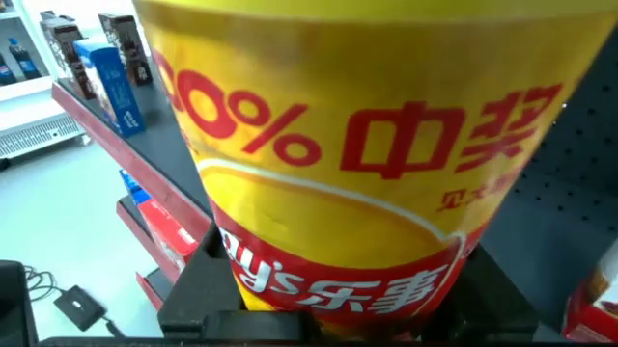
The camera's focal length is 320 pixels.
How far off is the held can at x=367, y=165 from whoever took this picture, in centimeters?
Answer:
Roughly 4.2 cm.
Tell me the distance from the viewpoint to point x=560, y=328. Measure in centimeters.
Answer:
24.5 cm from the camera.
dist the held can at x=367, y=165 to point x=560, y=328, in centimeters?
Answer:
30.5 cm
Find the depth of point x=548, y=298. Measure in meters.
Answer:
About 0.267 m from the camera.
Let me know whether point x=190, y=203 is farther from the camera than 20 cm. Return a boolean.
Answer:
True
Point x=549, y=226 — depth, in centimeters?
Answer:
Point x=549, y=226 sits about 32.4 cm away.
